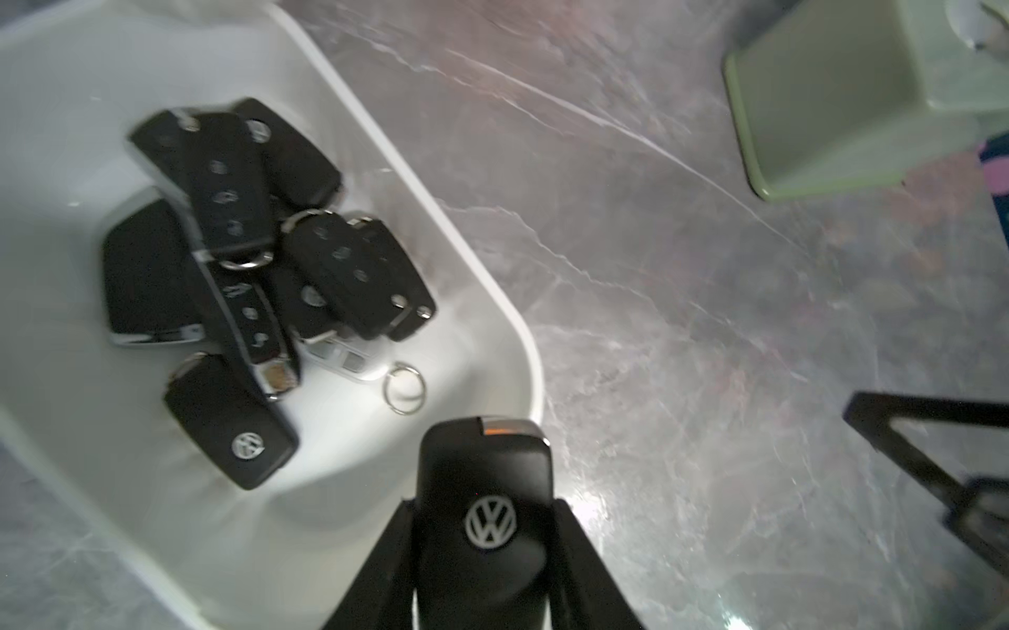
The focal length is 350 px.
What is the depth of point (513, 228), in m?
0.239
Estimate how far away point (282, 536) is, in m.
0.182
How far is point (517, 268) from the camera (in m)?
0.236
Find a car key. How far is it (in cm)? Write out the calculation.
Location: (239, 429)
Endpoints: (179, 369), (278, 468)
Span in pixels = sqrt((278 - 179)^2 + (468 - 369)^2) = 140 px
Physical span: about 6.4 cm
Distance from the camera = focal length * physical span / span in pixels = 350 * 6.4 / 140 = 16.0 cm
